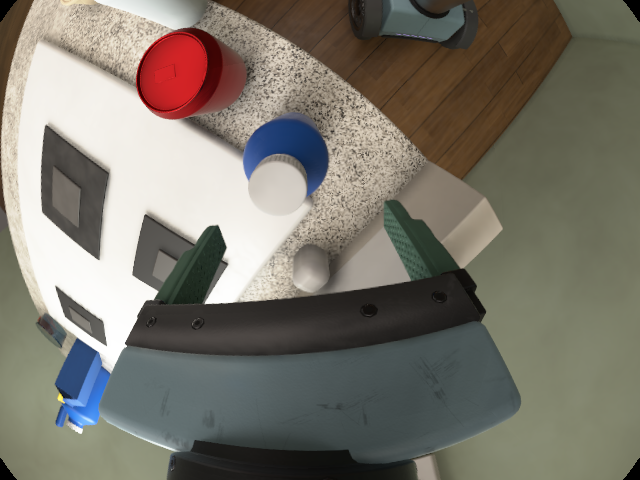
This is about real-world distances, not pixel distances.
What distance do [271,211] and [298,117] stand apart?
0.365 ft

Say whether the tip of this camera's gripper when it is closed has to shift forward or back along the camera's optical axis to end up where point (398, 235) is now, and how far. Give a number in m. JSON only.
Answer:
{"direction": "back", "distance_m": 0.029}

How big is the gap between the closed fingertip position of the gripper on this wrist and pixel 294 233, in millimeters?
250

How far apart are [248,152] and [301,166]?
57 mm

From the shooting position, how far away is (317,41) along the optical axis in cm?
86.4

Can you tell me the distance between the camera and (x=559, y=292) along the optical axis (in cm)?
55.4

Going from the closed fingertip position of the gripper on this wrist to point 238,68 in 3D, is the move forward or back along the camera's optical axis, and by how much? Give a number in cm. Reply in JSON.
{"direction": "forward", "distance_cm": 5.5}

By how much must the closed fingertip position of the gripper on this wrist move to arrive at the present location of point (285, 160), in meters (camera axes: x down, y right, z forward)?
(-0.034, -0.006, -0.029)

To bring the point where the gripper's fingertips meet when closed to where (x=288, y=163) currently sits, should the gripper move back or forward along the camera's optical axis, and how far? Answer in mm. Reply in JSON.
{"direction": "back", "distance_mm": 33}

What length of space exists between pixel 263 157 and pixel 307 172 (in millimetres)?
33

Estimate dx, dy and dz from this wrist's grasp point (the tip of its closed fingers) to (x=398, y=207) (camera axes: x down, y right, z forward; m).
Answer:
(-0.009, 0.059, -0.020)

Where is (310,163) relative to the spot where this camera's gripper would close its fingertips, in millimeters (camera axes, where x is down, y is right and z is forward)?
(-44, 6, 7)

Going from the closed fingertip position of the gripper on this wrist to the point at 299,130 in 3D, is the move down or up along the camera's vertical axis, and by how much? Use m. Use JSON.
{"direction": "up", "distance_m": 0.070}

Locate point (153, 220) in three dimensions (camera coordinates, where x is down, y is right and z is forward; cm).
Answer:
(-3.4, -28.6, 32.9)

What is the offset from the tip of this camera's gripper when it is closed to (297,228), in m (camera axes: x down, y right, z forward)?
(-0.010, -0.025, 0.243)

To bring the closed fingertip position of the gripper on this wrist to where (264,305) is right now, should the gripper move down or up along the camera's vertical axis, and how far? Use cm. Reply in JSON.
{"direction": "down", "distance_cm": 2.9}

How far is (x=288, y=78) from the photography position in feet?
0.862

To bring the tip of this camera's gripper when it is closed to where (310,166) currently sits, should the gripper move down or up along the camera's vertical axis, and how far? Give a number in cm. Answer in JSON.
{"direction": "up", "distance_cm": 4.2}

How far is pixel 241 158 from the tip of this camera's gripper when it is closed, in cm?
20.7

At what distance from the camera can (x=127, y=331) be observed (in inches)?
20.80
